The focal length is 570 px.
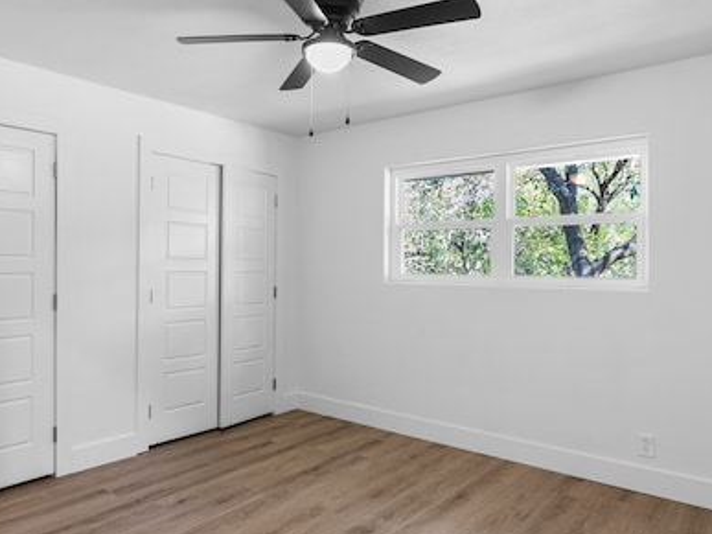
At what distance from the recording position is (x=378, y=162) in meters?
4.65

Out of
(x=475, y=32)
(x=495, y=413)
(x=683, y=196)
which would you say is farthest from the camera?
(x=495, y=413)

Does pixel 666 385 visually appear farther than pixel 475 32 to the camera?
Yes

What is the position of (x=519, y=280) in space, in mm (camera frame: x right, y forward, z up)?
(1125, 4085, -86)

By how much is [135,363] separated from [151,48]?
2.10m

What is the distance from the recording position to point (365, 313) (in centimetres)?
477

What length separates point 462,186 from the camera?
4401mm

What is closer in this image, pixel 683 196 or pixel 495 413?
pixel 683 196

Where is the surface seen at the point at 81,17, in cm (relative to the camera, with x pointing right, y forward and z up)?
(-133, 257, 121)

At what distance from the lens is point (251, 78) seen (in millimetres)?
3472

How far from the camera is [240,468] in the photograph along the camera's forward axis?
3665 millimetres

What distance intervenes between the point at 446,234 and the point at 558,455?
1691 millimetres

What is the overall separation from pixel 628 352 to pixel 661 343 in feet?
0.61

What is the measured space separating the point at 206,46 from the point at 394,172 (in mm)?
2098

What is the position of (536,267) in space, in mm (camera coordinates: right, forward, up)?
(1225, 4041, 4)

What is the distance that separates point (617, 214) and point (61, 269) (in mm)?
3485

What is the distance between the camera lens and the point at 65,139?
11.0 feet

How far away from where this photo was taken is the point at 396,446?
4239 millimetres

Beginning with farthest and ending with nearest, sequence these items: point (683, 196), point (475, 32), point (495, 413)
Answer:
point (495, 413), point (683, 196), point (475, 32)

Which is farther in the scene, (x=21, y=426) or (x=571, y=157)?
(x=571, y=157)

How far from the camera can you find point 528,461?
12.9 feet

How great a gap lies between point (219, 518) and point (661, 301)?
9.01 ft

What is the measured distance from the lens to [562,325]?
382cm
